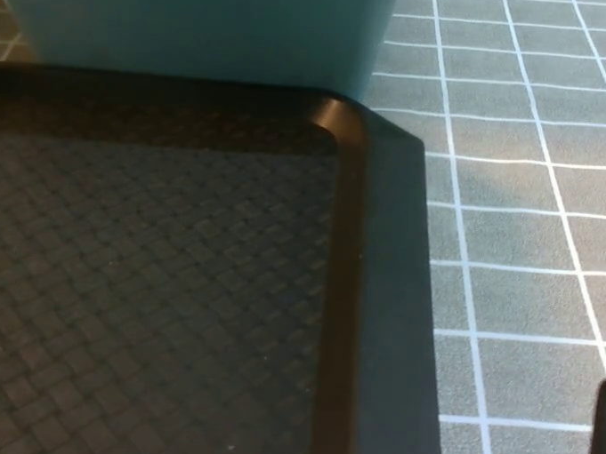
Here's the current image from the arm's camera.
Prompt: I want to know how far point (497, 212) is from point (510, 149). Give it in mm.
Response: I get 54mm.

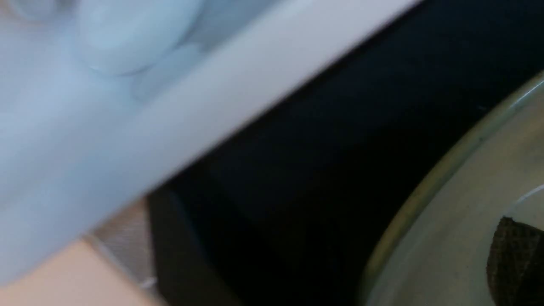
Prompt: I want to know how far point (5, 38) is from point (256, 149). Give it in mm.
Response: I get 110mm.

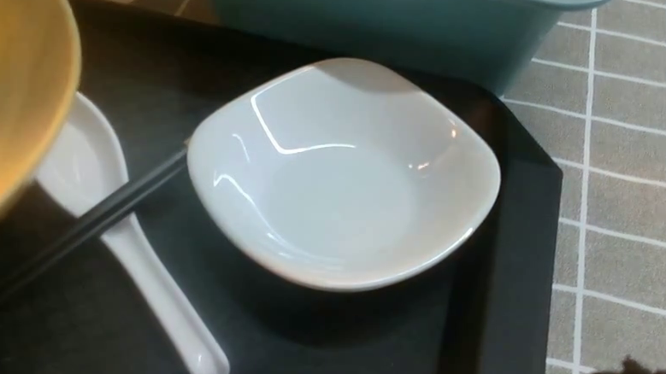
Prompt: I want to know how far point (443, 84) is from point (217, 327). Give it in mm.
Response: I get 182mm.

